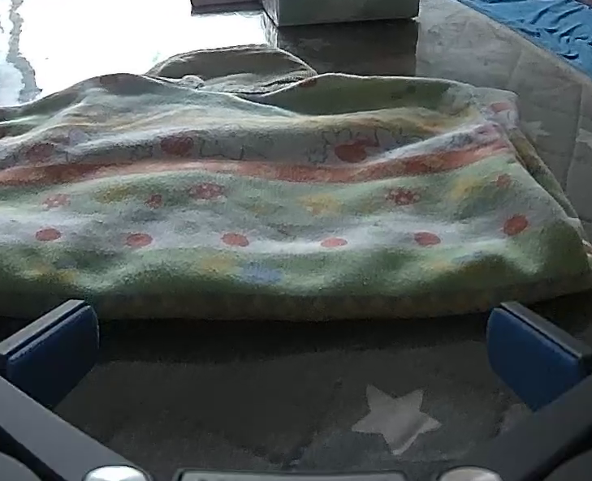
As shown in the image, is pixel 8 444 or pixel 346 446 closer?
pixel 8 444

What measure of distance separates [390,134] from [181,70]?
0.14 m

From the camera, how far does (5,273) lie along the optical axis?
20.0 cm

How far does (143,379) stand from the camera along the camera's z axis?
196mm

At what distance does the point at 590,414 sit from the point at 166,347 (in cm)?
16.0

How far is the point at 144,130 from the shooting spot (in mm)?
271

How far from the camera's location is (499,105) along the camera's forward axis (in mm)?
300

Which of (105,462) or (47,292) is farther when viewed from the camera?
(47,292)

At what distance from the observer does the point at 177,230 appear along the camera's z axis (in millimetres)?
221

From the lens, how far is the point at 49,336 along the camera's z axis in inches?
4.30

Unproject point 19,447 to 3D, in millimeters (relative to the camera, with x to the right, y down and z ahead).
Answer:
(-34, 26, 66)

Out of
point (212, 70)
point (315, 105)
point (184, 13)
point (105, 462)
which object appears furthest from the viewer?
point (184, 13)

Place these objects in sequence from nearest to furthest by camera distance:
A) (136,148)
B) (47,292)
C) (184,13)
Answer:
(47,292) → (136,148) → (184,13)

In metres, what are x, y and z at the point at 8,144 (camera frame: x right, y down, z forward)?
(-0.140, -0.043, 0.268)

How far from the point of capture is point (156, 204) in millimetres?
232

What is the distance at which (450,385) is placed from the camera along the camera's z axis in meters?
0.19

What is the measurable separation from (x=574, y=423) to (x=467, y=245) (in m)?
0.15

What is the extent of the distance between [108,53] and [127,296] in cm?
29.1

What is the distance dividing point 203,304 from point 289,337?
0.03 metres

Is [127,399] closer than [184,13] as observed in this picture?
Yes

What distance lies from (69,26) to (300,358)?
1.358ft

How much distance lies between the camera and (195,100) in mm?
304

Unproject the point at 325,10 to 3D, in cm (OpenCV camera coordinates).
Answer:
(2.3, -18.2, 45.3)
